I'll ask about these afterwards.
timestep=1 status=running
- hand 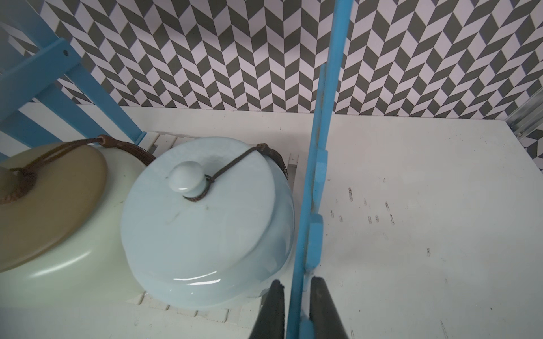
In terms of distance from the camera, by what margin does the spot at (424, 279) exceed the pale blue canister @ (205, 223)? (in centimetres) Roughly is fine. 11
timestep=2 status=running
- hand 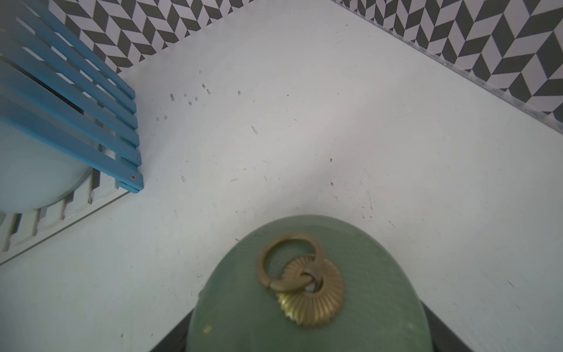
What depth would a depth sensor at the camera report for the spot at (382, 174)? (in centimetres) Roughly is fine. 19
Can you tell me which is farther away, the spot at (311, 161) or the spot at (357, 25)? spot at (357, 25)
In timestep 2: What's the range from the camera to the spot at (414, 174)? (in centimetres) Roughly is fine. 19
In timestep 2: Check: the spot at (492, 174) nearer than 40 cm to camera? Yes
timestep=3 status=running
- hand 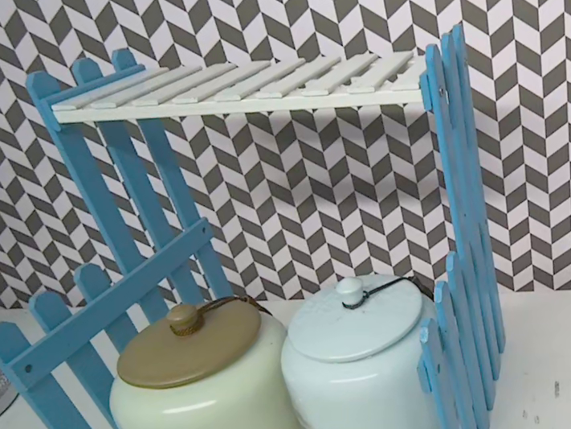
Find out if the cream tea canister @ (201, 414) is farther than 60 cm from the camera No
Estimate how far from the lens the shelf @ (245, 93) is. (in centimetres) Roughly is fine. 40
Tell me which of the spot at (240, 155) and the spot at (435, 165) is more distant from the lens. spot at (240, 155)
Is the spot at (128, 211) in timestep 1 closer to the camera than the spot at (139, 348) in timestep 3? Yes
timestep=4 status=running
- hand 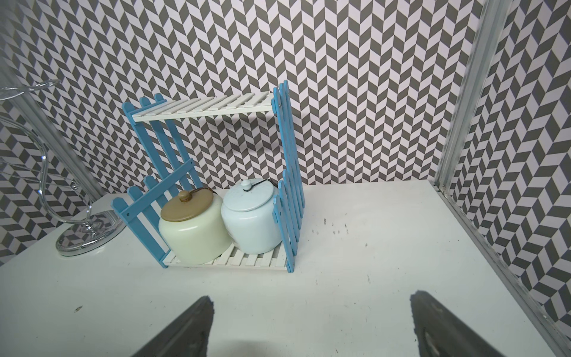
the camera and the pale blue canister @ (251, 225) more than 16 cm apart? Yes
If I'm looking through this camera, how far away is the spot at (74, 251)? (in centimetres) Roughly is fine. 49
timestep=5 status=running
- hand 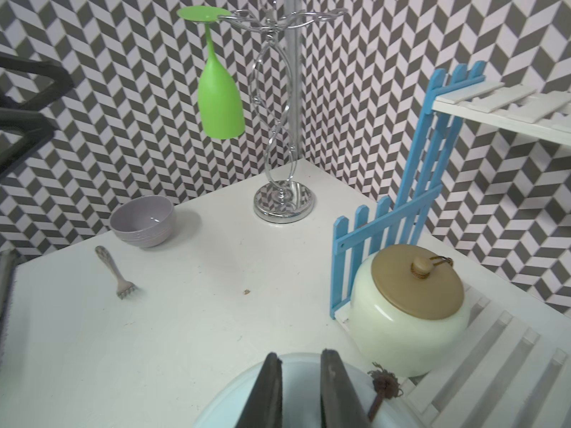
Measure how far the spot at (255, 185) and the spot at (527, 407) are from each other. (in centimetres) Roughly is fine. 60
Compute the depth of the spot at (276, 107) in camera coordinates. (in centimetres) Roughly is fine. 71
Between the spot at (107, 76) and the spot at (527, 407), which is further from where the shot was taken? spot at (107, 76)
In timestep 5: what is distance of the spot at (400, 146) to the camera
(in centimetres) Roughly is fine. 49
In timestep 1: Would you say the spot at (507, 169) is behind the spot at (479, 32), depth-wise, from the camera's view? Yes
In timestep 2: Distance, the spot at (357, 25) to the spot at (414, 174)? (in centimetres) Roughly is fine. 26
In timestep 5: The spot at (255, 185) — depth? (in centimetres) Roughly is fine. 65
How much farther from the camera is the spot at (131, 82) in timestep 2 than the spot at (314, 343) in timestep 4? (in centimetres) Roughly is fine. 5
